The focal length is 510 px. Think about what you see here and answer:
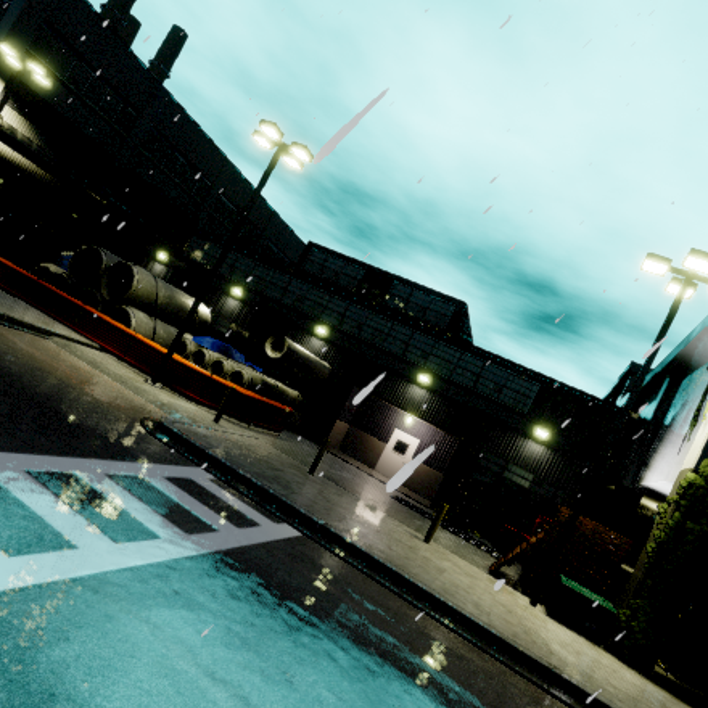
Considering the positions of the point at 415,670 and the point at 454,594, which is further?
the point at 454,594

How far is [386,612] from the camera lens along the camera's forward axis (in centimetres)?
832

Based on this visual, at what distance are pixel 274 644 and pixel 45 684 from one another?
256 cm

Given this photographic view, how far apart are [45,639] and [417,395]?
21.5 metres

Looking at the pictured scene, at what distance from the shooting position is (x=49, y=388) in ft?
38.2

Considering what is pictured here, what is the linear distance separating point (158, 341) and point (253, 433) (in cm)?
768

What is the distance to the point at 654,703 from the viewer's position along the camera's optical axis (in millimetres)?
9675

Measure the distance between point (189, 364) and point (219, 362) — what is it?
363cm

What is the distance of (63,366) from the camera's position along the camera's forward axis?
14.8 meters

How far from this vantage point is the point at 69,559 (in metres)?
5.39

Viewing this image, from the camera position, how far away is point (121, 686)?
3987 millimetres

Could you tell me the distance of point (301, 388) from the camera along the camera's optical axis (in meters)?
27.1

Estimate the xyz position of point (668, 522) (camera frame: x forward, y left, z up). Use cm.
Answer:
(1222, -769, -415)

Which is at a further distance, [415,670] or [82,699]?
[415,670]

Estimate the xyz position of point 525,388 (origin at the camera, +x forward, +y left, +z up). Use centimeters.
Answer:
(2349, -791, -167)

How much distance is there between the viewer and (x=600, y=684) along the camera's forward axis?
9208mm

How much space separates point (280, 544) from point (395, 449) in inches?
709

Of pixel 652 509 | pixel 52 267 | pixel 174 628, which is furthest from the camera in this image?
pixel 652 509

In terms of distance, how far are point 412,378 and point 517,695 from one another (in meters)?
18.0

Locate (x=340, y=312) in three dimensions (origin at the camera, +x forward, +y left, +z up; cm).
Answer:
(2749, 71, 208)

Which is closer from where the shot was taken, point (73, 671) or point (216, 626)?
point (73, 671)

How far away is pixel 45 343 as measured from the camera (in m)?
16.8

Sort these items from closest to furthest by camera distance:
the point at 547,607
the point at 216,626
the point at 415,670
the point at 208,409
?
the point at 216,626 < the point at 415,670 < the point at 547,607 < the point at 208,409
